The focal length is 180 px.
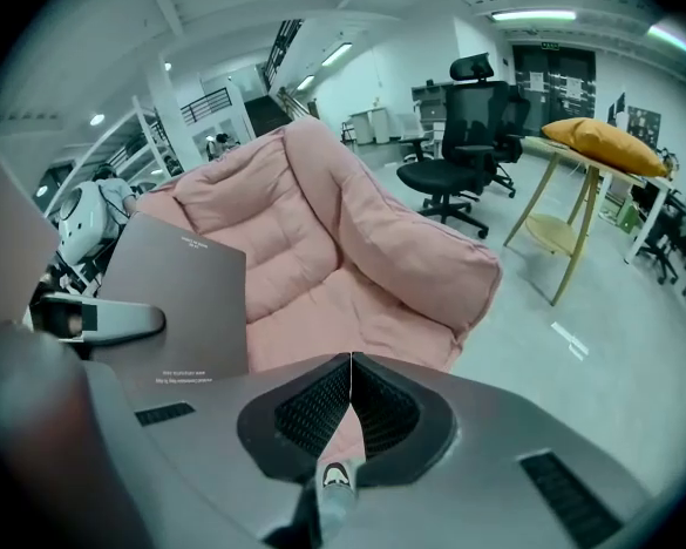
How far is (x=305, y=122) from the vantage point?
45.7 cm

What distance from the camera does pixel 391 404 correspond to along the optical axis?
0.070 m

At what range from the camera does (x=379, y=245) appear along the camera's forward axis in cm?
35.3

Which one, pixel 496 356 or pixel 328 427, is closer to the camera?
pixel 328 427

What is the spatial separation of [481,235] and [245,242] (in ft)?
4.589

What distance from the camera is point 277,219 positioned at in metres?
0.504

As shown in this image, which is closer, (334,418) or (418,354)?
(334,418)

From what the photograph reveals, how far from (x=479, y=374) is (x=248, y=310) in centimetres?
86.2

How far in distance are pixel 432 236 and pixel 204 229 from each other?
1.888 ft

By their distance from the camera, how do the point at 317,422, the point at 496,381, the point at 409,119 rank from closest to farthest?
the point at 317,422 → the point at 496,381 → the point at 409,119

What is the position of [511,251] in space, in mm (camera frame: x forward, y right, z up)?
(888, 1116, 143)

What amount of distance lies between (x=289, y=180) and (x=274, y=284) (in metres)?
0.322

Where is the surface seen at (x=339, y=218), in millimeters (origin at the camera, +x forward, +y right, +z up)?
(492, -11, 159)

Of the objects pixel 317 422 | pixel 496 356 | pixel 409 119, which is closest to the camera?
pixel 317 422

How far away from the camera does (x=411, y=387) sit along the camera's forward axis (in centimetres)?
6.6

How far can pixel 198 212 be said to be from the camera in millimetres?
410

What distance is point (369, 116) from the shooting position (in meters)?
3.039

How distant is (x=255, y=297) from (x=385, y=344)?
0.359 m

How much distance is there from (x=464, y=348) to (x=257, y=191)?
3.198ft

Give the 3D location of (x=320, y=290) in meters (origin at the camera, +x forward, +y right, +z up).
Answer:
(0.512, -0.065, -0.046)

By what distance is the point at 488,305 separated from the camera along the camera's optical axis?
246 millimetres

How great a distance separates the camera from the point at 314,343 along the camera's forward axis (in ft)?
1.335

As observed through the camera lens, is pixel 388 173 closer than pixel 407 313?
No
